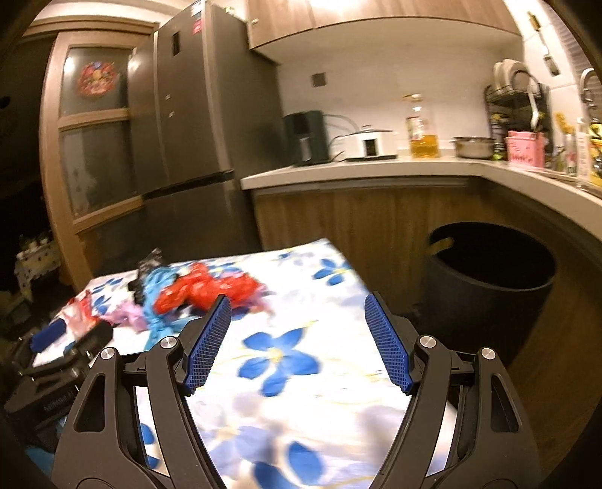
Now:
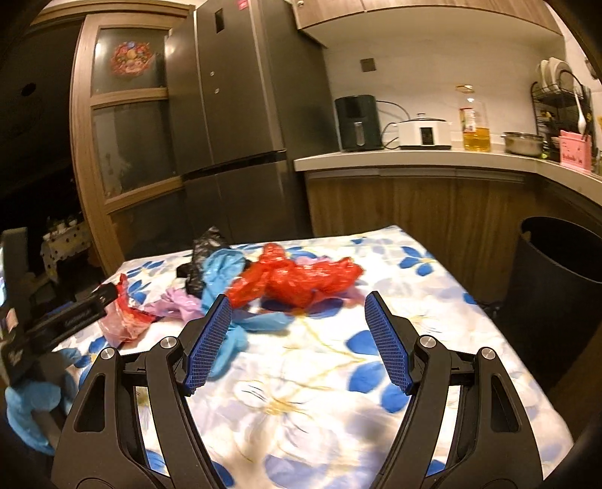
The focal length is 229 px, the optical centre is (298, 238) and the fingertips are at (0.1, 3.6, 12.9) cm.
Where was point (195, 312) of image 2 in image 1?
[139, 317]
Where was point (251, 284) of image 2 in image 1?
[173, 295]
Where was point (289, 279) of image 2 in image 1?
[202, 291]
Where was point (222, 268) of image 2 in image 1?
[158, 283]
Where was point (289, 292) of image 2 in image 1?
[203, 301]
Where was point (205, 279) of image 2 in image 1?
[145, 292]
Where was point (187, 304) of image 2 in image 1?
[134, 312]
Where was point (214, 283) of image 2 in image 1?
[151, 295]
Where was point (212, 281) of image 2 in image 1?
[150, 293]
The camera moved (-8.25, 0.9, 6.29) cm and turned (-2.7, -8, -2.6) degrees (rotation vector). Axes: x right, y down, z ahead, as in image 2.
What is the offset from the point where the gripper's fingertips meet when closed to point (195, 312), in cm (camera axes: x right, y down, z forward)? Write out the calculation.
In image 1: (139, 317)
Lens distortion: too large to triangulate
Depth ~ 24.0 cm
Right of the camera ~ -12.1 cm
Down from the camera ~ 8.6 cm
From the fingertips = (right, down, depth) - fingertips = (-12.1, 8.6, 24.0) - (0.1, 3.6, 12.9) = (-12.2, 5.0, 11.1) cm
Is that point where the fingertips would close? no
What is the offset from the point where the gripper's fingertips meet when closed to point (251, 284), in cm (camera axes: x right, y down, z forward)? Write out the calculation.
In image 1: (173, 295)
Lens distortion: too large to triangulate
Depth ~ 23.1 cm
Right of the camera = (x - centre x) * depth / focal length = (251 - 298) * 23.1 / 229 = -4.7 cm
Down from the camera = (y - centre y) * depth / focal length = (284 - 238) * 23.1 / 229 = 4.6 cm
From the fingertips = (right, down, depth) - fingertips = (-4.7, 4.6, 23.1) - (0.1, 3.6, 12.9) = (-4.8, 1.0, 10.2) cm
Is that point where the fingertips would close? no
